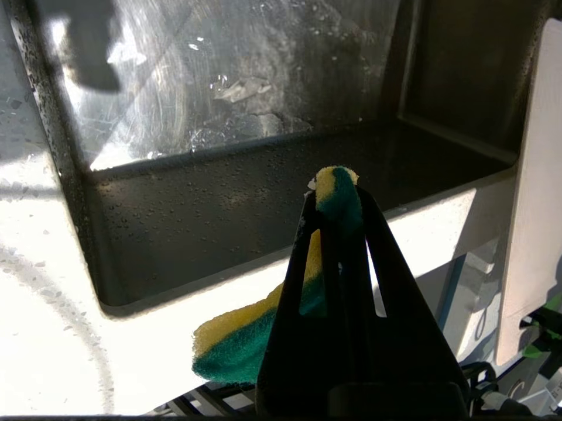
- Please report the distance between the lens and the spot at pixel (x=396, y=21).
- Maybe 0.554m.
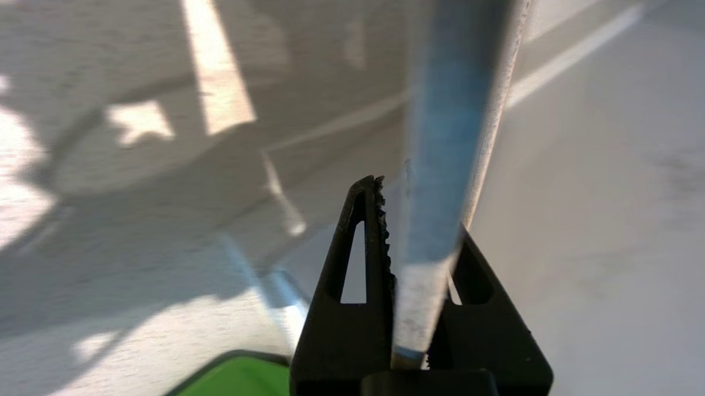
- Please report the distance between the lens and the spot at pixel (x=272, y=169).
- Maybe 0.234m.
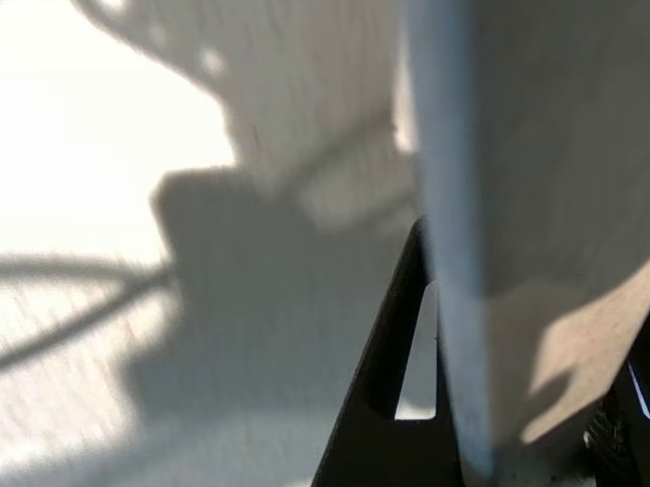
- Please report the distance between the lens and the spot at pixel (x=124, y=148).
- Maybe 0.178m.
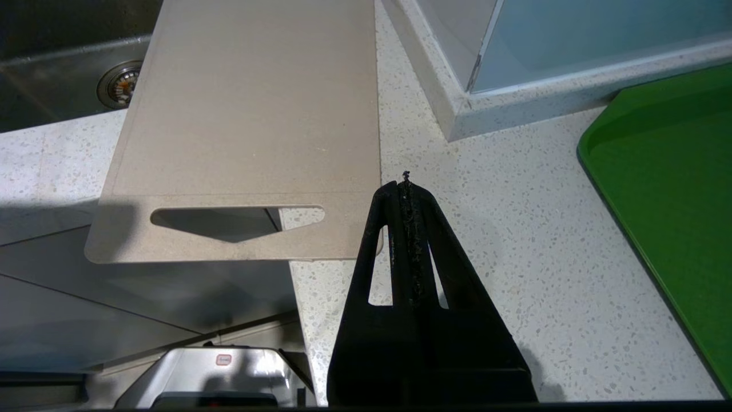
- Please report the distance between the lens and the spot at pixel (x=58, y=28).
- Maybe 0.652m.
